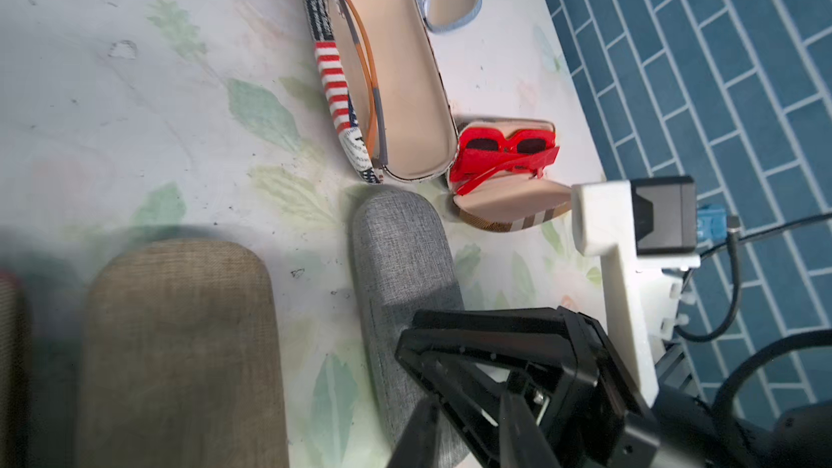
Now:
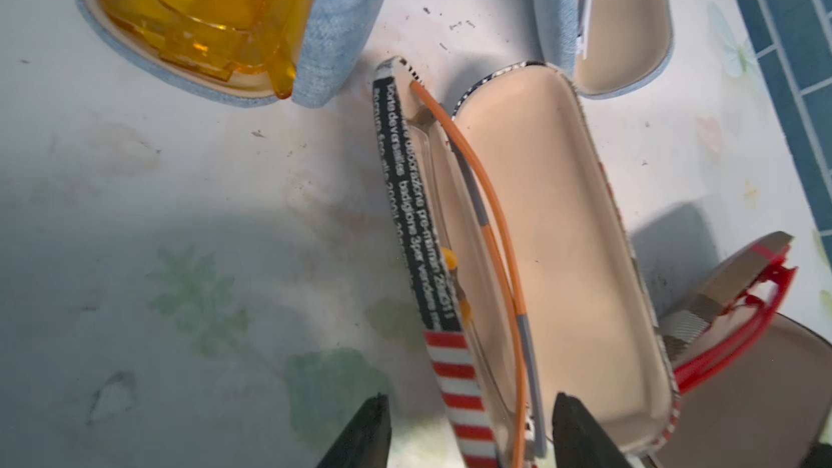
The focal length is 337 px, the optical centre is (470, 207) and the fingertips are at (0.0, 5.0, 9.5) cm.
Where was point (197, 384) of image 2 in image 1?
[173, 66]
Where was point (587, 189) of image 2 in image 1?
[421, 50]
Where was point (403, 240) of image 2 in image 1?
[309, 13]
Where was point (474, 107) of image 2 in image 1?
out of view
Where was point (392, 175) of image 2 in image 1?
out of view
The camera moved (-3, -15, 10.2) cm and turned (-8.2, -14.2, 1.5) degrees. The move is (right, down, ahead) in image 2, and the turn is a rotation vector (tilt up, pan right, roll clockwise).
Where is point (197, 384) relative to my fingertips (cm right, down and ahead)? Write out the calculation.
In image 1: (173, 66)
Lens distortion: small
With the camera's turn undone = (173, 66) rotated by (8.2, 14.2, -1.5) degrees = (280, 41)
Shift in y = 41 - 384 = -343 px
Pixels from centre = 41 - 207 = -166 px
Depth = (focal length * move down - pixels from centre * move ahead) / shift = (337 * (-15) - (-166) * 10.2) / (-343) = (-5055 - (-1693.2)) / (-343) = -3361.8 / (-343) = 9.8 cm
Right of the camera ~ -8.0 cm
Down from the camera ~ 4.8 cm
Offset = (right, down, depth) - fingertips = (-8.0, 4.8, 9.8) - (0.0, 5.0, 9.5) = (-8.0, -0.2, 0.3) cm
Between the fingers? no
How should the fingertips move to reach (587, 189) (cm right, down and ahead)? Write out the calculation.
In image 1: (421, 50)
Lens distortion: small, but non-square pixels can throw off triangulation
Depth ~ 13.9 cm
Right of the camera = (x - centre x) * depth / focal length = (587 - 470) * 13.9 / 337 = 4.8 cm
Down from the camera = (y - centre y) * depth / focal length = (189 - 207) * 13.9 / 337 = -0.7 cm
Offset = (right, down, depth) - fingertips = (4.8, -0.7, 13.9) - (0.0, 5.0, 9.5) = (4.8, -5.7, 4.4) cm
Between the fingers? no
